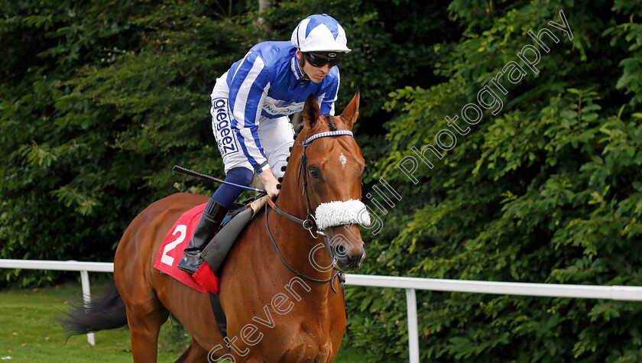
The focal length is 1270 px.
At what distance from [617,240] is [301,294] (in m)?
4.69

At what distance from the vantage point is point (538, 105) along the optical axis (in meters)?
11.7

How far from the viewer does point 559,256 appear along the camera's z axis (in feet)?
37.1

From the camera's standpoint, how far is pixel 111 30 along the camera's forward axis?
20672 millimetres

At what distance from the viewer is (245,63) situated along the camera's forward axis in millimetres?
6500

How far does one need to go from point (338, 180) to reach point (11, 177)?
17.7m

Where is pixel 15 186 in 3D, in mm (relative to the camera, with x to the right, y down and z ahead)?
(-5252, 79, 21859)

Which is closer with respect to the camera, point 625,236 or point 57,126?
point 625,236

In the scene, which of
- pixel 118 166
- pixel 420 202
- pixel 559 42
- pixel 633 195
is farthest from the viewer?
pixel 118 166

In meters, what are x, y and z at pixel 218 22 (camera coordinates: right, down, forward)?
(-1.48, -2.31, 18.48)

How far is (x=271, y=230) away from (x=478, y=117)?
6.53 meters

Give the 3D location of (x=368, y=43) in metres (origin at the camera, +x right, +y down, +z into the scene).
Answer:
(0.59, -1.71, 15.82)

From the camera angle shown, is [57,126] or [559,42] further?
[57,126]

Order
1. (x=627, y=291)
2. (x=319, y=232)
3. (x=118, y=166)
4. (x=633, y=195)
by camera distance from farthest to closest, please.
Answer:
(x=118, y=166)
(x=633, y=195)
(x=627, y=291)
(x=319, y=232)

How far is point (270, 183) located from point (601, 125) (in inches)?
188

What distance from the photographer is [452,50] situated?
1512 cm

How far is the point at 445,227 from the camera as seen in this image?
12.6 m

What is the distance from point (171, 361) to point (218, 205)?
6.00 metres

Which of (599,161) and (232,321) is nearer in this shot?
(232,321)

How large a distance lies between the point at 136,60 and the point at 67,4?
3.85m

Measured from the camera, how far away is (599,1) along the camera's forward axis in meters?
11.3

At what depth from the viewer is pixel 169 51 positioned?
18.4m

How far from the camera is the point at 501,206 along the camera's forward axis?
12617 mm
